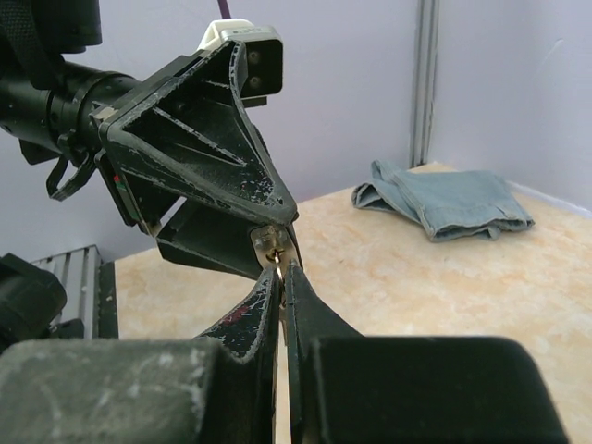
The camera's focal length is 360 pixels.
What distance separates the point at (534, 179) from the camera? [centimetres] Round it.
About 65 centimetres.
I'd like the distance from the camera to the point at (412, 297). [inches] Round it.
18 inches from the camera.
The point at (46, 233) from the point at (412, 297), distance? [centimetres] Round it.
I'd say 60 centimetres.
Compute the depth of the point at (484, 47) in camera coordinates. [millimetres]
Looks like 653 millimetres.
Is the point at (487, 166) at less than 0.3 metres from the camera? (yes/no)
No.
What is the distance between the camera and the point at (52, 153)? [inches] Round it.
10 inches, roughly.
